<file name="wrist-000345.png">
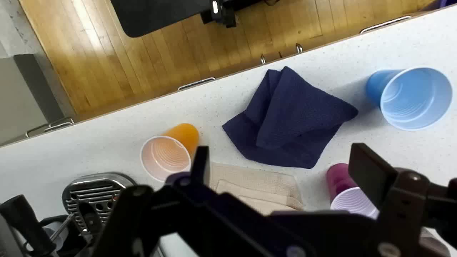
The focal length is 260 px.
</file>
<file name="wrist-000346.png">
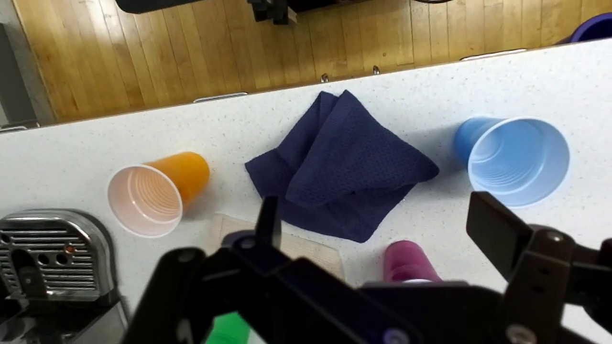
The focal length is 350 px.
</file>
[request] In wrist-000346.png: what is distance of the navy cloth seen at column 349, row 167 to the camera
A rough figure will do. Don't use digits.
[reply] Four hundred eighteen millimetres
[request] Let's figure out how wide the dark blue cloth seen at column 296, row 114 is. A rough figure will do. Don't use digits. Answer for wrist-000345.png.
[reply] One hundred seventy-four millimetres
